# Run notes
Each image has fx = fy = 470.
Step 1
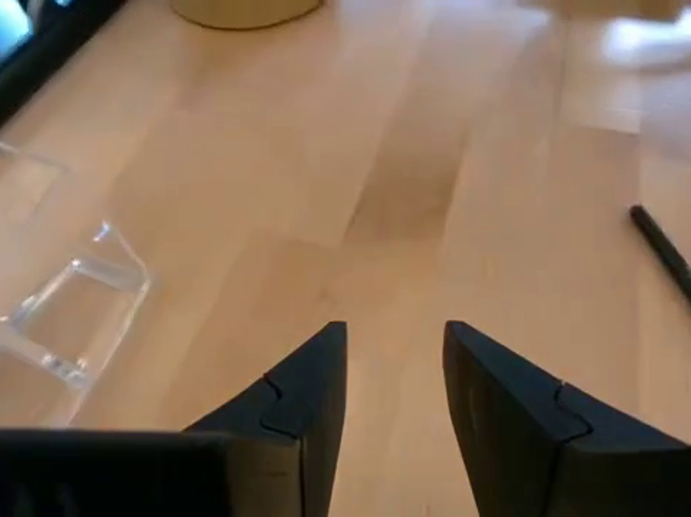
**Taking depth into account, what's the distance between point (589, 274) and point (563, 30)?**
0.193 m

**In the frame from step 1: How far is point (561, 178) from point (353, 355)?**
0.145 m

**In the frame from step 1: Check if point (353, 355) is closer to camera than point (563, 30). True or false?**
True

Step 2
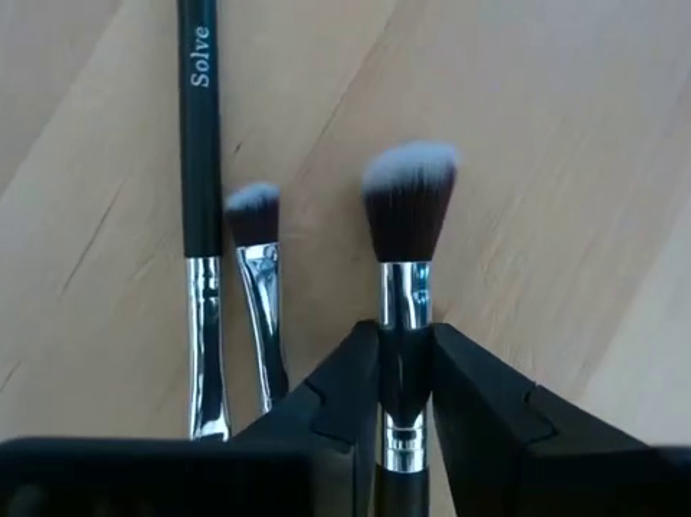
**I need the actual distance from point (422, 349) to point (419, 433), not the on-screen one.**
0.017 m

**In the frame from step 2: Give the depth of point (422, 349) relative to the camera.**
0.088 m

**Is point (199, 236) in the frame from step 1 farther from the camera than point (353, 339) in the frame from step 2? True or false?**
True

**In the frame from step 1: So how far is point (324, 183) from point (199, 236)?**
0.071 m

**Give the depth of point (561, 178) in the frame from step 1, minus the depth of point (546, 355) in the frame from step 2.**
0.149 m

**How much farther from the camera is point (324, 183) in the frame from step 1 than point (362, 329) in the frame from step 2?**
0.159 m

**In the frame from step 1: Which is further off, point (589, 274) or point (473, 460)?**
Point (589, 274)

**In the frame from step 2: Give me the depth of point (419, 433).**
0.091 m

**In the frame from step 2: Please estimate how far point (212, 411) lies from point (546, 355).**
0.068 m

